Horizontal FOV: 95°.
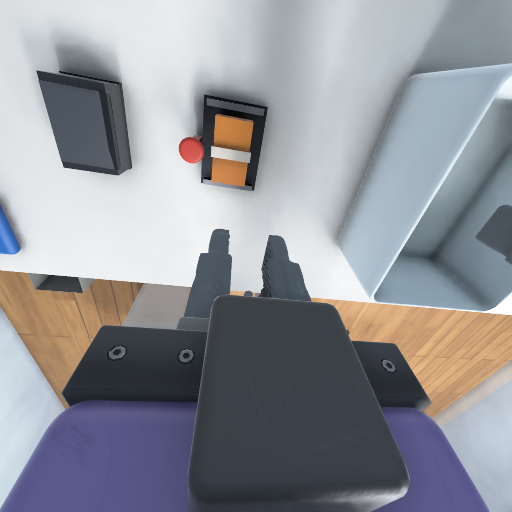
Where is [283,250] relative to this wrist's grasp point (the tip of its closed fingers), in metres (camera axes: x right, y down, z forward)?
(0.023, 0.001, -0.021)

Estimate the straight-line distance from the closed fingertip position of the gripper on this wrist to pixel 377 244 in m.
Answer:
0.225

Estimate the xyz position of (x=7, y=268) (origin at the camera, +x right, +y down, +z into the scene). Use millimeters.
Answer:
(-449, 23, 422)

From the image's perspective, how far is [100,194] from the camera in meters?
0.356

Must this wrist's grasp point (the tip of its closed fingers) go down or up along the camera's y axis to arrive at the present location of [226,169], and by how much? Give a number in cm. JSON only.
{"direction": "up", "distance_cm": 10.7}

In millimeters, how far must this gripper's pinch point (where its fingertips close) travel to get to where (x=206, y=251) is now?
279

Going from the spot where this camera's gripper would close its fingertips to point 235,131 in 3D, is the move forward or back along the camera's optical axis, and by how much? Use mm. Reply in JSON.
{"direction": "forward", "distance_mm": 119}

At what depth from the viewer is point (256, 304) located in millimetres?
54

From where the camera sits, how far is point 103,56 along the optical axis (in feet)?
0.876

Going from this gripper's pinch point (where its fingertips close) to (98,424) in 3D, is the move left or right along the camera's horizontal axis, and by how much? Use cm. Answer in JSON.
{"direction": "left", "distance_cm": 2.6}

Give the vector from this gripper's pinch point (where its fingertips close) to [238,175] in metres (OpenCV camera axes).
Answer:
(-0.016, -0.101, 0.148)

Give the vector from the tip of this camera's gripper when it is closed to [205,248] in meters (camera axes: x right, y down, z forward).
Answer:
(-0.084, -0.009, 0.262)

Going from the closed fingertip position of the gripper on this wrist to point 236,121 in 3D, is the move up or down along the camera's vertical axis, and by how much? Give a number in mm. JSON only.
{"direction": "up", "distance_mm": 152}

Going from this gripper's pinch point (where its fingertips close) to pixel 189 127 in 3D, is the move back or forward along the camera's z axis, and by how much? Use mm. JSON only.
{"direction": "forward", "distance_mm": 153}

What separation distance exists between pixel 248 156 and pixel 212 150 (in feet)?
0.144

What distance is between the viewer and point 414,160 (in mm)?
261

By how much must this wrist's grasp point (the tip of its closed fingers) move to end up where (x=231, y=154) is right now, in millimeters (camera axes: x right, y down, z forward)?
(-24, -120, 128)

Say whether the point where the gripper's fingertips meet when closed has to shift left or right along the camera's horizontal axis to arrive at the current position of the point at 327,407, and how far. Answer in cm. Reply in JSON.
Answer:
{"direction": "right", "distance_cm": 1.8}

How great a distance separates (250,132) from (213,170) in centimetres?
6.5

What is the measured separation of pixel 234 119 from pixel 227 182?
0.241ft
